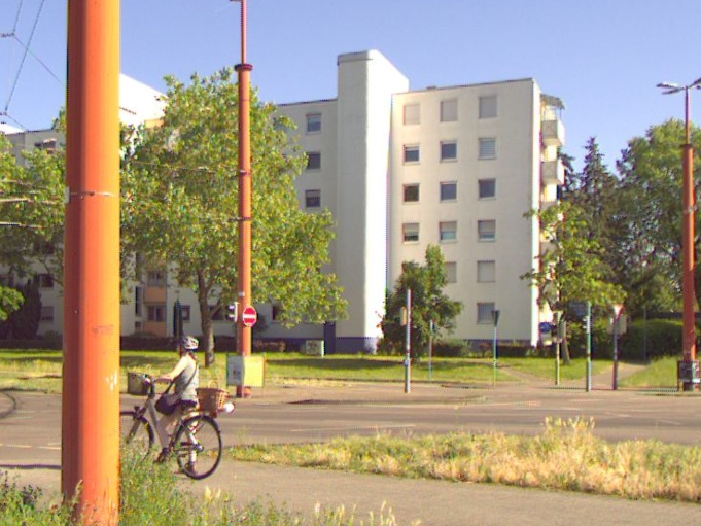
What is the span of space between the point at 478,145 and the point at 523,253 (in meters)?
8.05

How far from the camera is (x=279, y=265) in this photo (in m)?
54.4

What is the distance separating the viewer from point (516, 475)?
1190 cm

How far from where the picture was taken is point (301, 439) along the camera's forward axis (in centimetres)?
1422

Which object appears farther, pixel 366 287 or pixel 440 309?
pixel 366 287

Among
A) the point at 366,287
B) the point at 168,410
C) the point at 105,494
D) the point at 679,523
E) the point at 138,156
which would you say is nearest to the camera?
the point at 105,494

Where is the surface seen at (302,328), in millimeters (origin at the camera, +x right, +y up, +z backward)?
(-3824, -4764, -77447)

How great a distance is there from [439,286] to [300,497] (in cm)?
6538

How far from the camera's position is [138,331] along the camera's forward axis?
75.8 metres

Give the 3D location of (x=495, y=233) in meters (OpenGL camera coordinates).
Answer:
(9.63, 1.91, -73.93)

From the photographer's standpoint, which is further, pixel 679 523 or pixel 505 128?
pixel 505 128

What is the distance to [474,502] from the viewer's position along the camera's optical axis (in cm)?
982

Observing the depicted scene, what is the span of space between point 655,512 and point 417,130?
67.4 metres

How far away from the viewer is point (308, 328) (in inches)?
3040

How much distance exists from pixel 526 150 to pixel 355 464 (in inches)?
2486

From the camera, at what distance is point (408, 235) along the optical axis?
7559 cm

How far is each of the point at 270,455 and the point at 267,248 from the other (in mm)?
47641

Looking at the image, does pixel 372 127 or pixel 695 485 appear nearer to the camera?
pixel 695 485

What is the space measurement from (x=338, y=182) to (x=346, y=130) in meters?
3.51

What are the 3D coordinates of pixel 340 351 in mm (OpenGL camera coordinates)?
(-817, -5342, -64189)

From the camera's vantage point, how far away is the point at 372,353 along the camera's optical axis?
208ft

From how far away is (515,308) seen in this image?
73223mm

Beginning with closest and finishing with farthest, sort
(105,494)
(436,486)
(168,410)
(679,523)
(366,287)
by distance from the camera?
(105,494) → (679,523) → (436,486) → (168,410) → (366,287)
